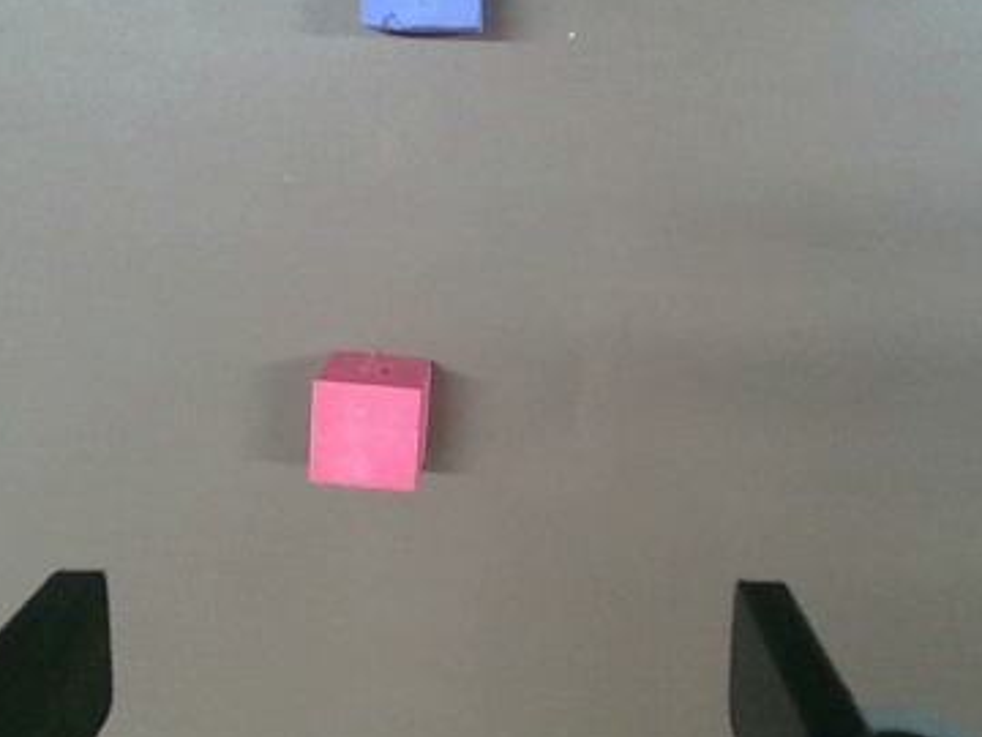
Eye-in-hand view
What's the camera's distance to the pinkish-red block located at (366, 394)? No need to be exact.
58 centimetres
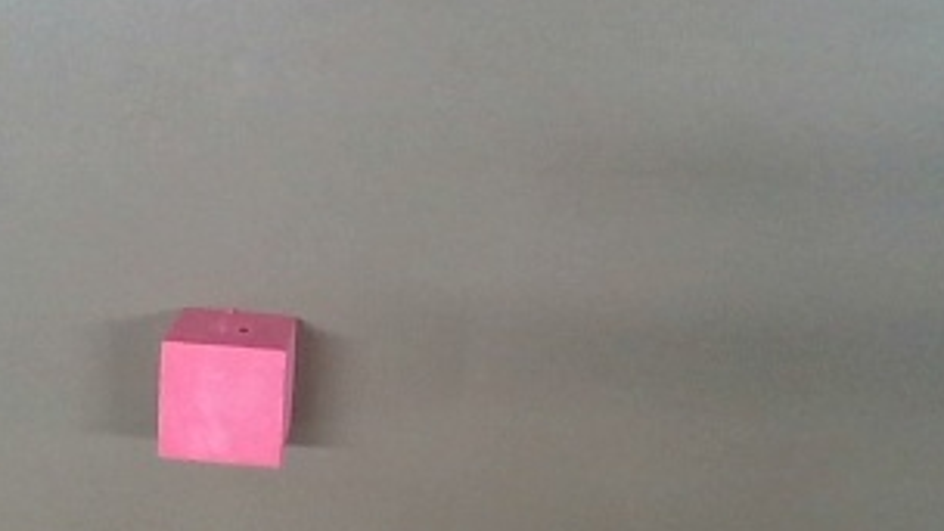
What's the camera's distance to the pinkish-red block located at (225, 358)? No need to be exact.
57 centimetres
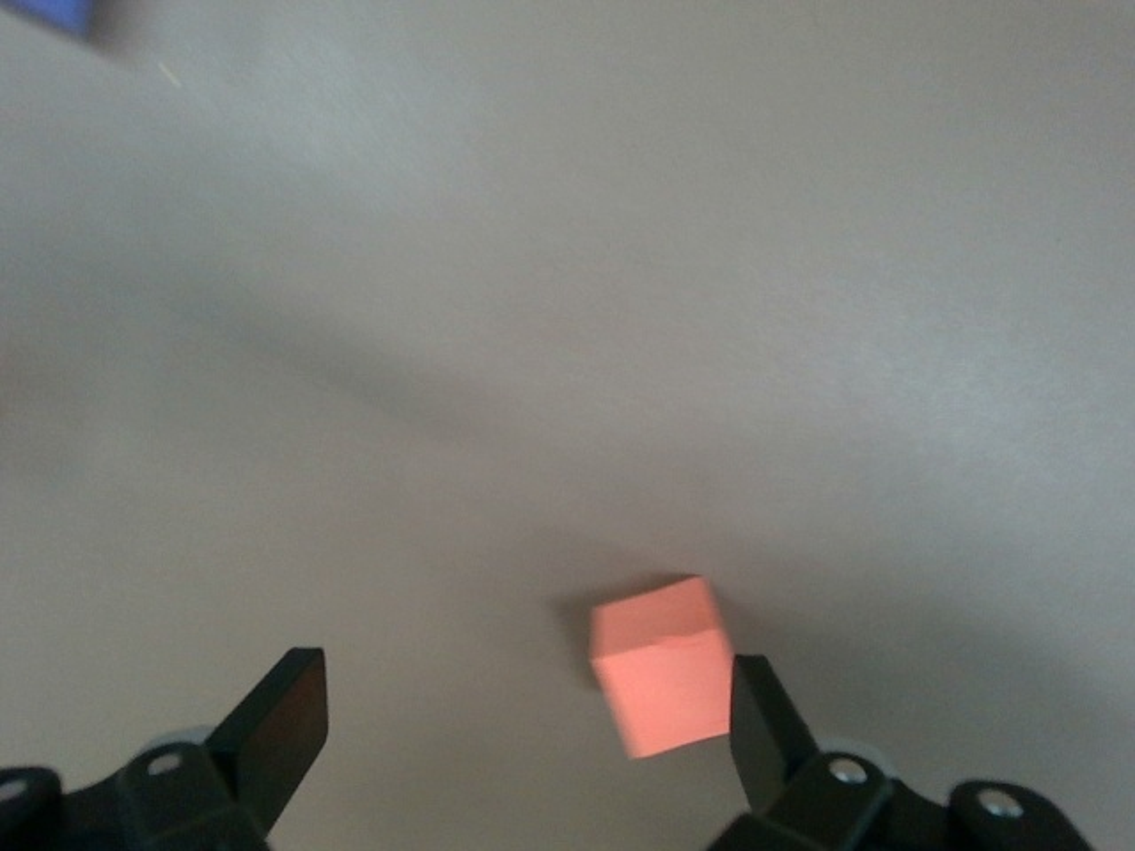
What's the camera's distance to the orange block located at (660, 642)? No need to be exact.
33 centimetres
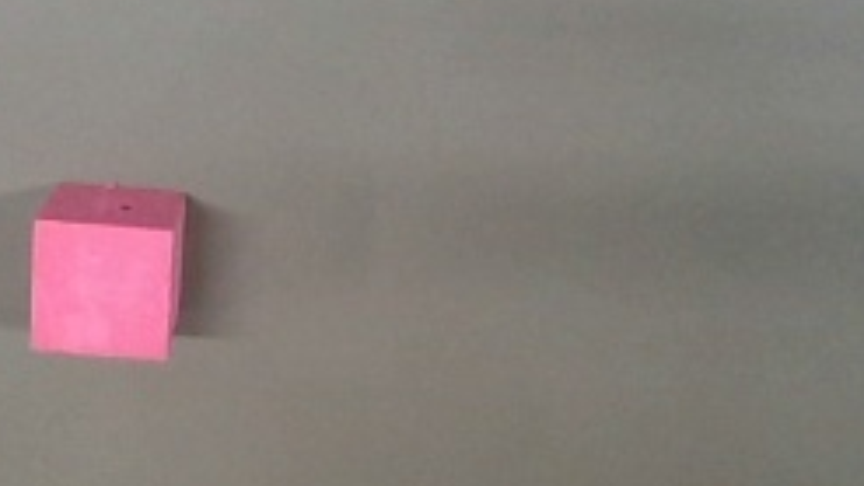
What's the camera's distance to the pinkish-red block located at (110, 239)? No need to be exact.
57 centimetres
